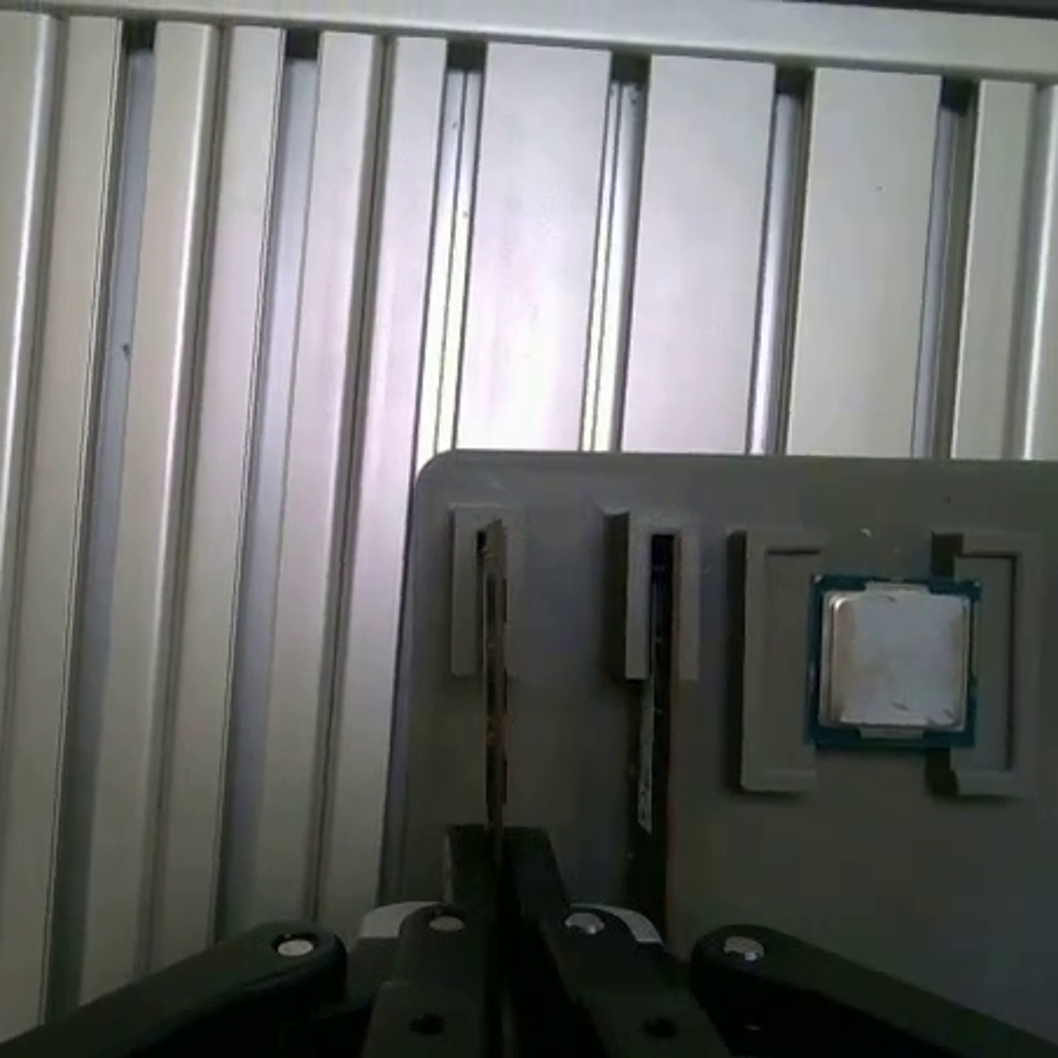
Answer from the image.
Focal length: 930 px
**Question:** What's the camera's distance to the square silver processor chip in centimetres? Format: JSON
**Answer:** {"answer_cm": 19.8}

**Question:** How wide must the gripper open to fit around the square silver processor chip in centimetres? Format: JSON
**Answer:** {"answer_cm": 3.3}

